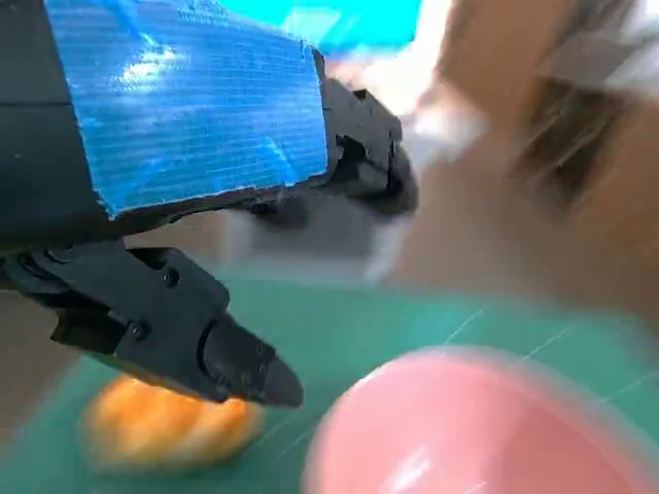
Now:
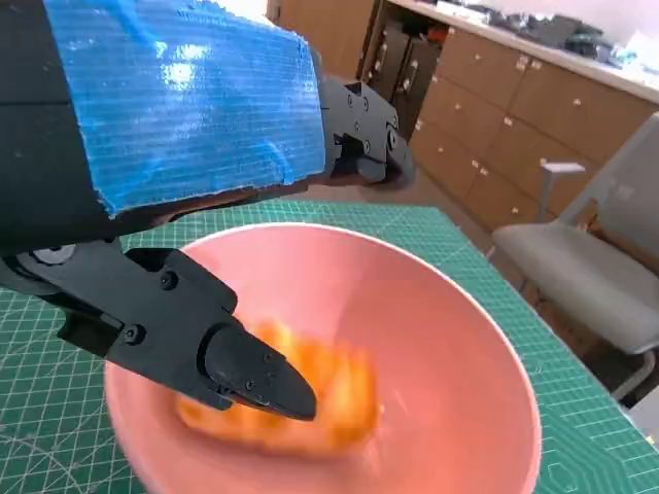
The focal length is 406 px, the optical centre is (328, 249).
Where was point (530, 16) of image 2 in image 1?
out of view
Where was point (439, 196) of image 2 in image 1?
[605, 279]
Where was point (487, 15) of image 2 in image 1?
out of view
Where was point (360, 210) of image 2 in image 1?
[517, 323]
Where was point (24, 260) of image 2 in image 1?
on the gripper
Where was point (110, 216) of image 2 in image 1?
on the gripper
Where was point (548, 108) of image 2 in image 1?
out of view
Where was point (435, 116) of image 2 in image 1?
[604, 190]
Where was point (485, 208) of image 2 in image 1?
out of view
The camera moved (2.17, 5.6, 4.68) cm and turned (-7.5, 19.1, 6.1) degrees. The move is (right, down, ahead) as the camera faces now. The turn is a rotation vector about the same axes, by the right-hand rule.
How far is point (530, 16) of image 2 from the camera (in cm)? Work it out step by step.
In image 1: out of view, so can't triangulate
Depth by eye: about 214.1 cm
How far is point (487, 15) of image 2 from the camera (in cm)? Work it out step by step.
In image 1: out of view, so can't triangulate
Depth by eye: about 244.9 cm
